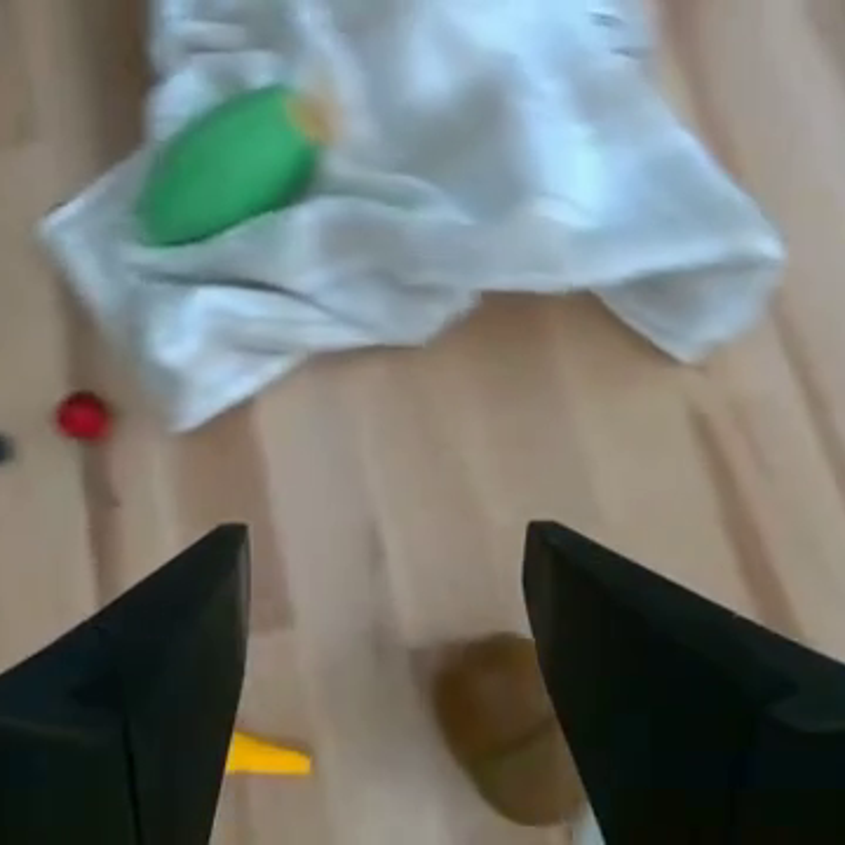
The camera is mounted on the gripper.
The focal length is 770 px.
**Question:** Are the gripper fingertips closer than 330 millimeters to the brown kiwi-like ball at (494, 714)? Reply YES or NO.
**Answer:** YES

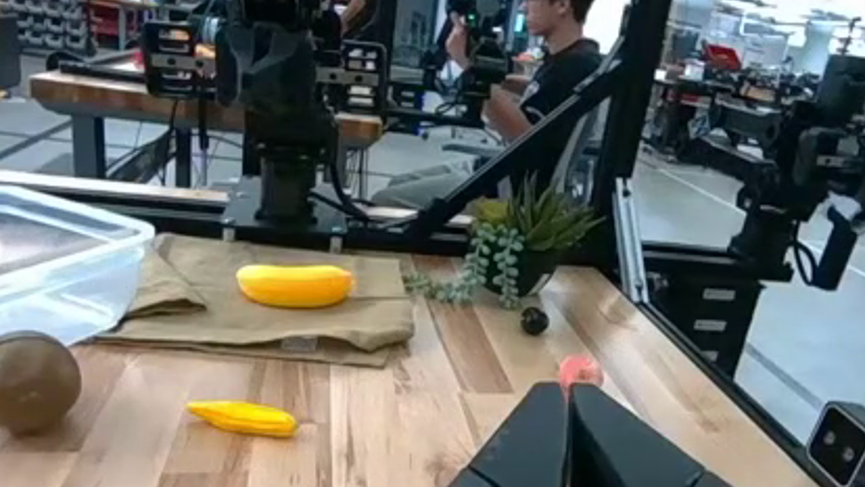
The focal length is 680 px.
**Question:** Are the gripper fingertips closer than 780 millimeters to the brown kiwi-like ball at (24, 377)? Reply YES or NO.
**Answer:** YES

